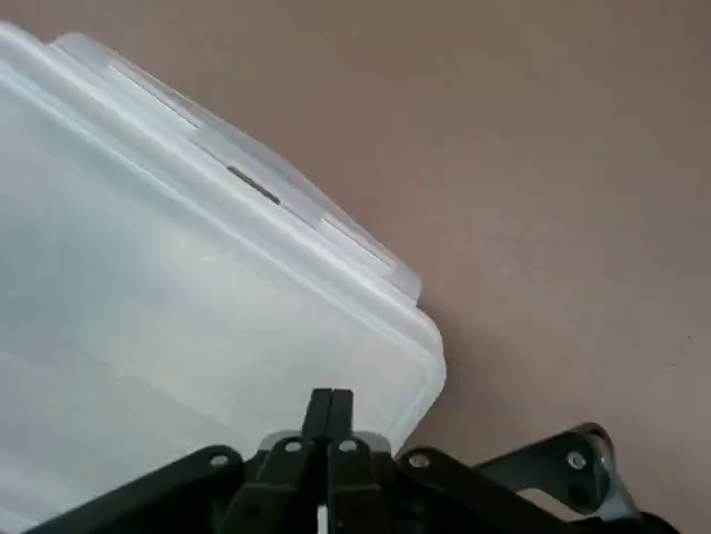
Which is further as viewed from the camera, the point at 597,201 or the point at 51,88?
the point at 597,201

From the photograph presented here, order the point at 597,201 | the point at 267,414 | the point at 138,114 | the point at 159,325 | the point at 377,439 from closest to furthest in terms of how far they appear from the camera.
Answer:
the point at 377,439 → the point at 138,114 → the point at 159,325 → the point at 267,414 → the point at 597,201

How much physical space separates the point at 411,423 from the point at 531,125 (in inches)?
9.17

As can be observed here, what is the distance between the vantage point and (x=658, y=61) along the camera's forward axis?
307 mm

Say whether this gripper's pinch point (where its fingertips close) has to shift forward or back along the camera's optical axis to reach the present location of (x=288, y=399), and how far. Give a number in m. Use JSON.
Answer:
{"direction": "forward", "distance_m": 0.121}

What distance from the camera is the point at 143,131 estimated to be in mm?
149

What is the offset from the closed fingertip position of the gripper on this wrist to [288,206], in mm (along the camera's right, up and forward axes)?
(-19, 77, 14)

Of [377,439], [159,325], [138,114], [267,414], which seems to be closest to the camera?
[377,439]

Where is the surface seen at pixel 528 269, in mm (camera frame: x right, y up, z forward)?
(125, 2, 314)

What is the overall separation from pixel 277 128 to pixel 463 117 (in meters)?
0.124

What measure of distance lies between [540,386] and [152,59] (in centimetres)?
34.6

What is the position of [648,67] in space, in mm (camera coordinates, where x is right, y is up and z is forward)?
(209, 148, 307)

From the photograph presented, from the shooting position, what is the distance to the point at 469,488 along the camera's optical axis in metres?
0.091

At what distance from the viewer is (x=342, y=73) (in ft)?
0.890

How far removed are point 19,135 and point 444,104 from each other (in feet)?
0.780

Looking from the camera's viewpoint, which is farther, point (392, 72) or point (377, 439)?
point (392, 72)

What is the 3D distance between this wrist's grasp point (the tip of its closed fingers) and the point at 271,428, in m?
0.143

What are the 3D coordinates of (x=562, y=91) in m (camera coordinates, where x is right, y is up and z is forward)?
(0.143, 0.126, 0.298)

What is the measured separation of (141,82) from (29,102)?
0.131ft

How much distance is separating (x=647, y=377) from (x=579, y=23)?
0.275 meters

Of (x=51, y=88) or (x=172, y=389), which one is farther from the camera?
(x=172, y=389)

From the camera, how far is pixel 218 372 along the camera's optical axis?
271 millimetres

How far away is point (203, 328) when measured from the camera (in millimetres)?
265

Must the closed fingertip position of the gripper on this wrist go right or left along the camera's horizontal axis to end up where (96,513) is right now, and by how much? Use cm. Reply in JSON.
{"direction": "left", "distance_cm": 4.4}

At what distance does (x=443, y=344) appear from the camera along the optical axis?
1.021 feet

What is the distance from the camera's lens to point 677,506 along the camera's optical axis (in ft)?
1.222

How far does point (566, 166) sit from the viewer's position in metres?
0.307
